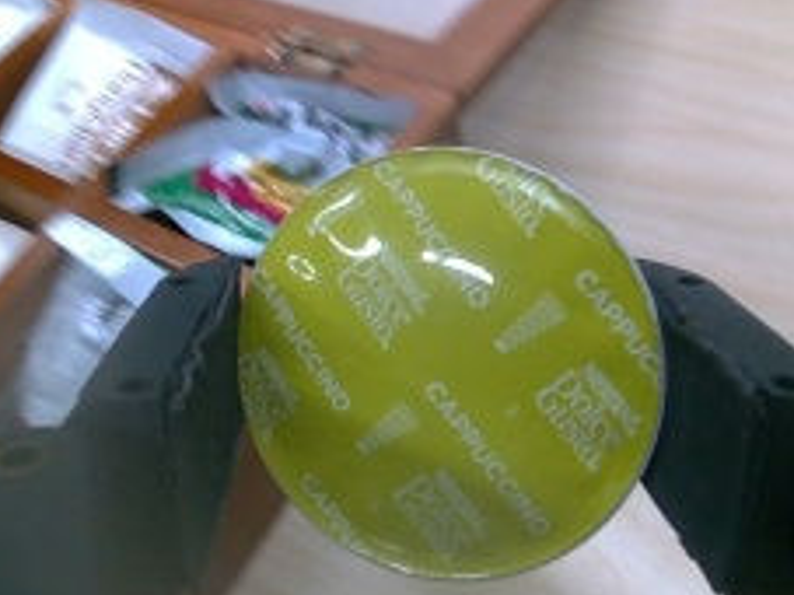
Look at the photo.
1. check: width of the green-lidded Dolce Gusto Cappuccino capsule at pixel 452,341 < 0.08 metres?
yes
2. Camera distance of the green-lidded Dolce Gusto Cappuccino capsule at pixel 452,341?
about 0.085 metres
